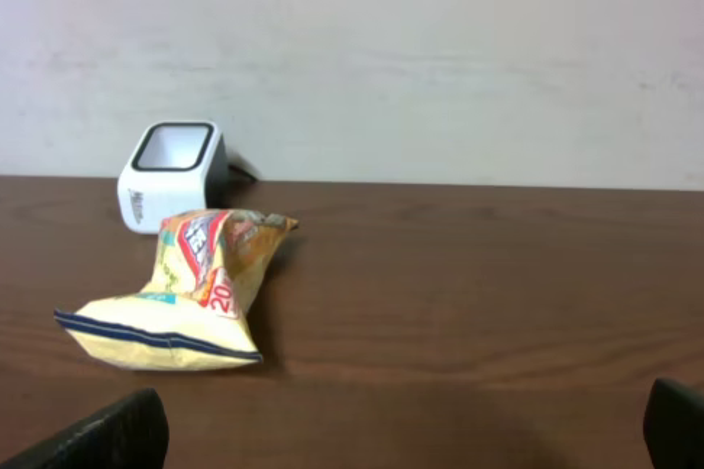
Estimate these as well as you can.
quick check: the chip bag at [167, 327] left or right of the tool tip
left
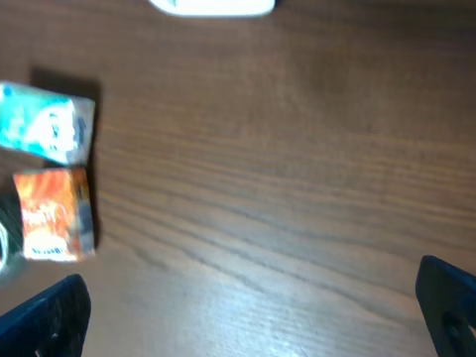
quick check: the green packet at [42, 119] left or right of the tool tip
left
